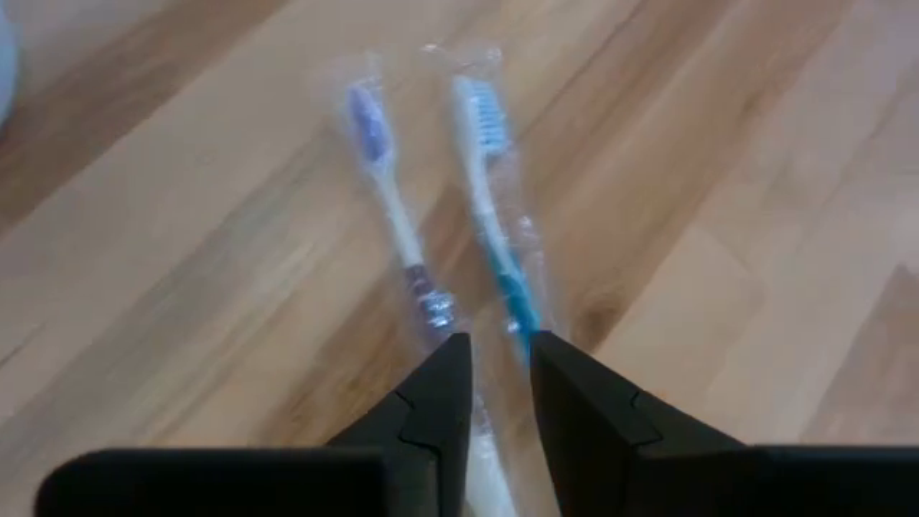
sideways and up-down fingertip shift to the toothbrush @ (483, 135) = left by 0.3 cm, up by 4.0 cm
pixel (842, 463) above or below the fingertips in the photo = below
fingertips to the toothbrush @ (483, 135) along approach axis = 8.9 cm
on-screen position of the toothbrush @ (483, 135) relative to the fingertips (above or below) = above
